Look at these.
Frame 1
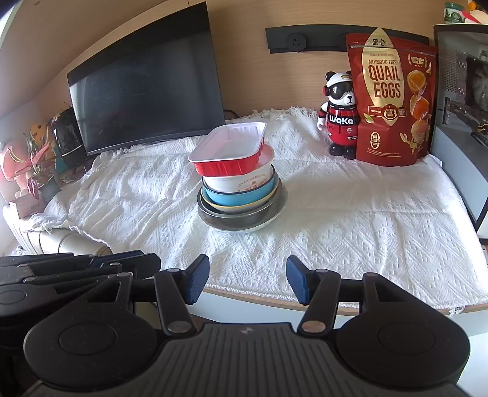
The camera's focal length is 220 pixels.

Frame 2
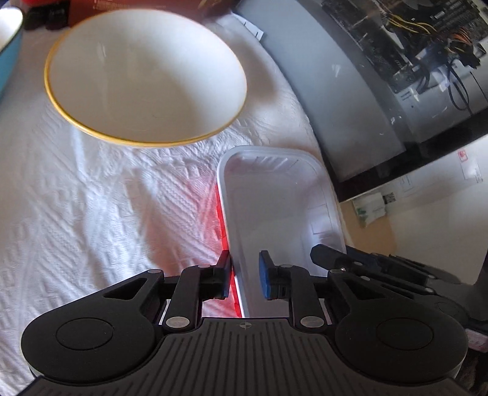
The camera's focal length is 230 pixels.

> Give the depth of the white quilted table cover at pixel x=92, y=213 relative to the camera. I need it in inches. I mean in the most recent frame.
Depth: 5.4 inches.
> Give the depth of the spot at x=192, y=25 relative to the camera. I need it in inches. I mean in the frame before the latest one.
Around 19.2 inches.
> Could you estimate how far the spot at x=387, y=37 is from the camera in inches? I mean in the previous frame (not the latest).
It's roughly 13.7 inches from the lens.
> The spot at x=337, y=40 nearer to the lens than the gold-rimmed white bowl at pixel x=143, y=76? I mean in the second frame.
no
